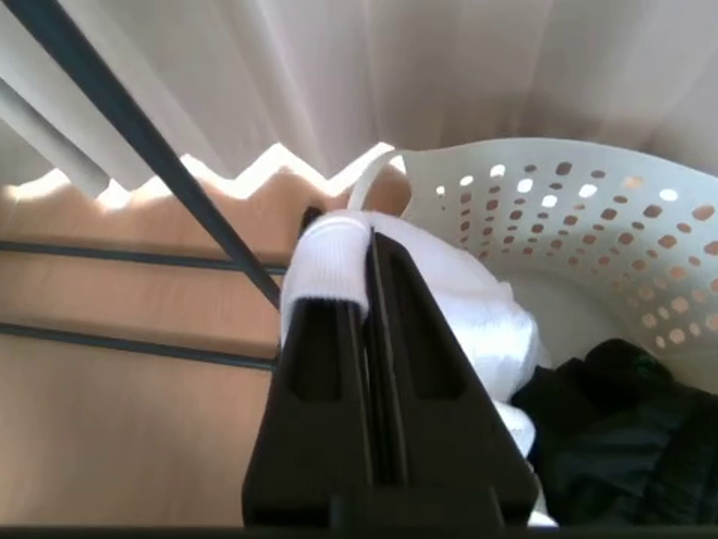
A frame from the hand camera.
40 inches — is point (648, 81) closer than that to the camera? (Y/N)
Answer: Y
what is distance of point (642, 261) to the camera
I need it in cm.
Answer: 63.9 centimetres
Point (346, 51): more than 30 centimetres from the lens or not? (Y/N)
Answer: Y
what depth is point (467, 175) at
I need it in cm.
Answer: 55.9 centimetres
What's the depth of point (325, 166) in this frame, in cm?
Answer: 83.8 centimetres
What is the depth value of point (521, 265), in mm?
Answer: 763 millimetres
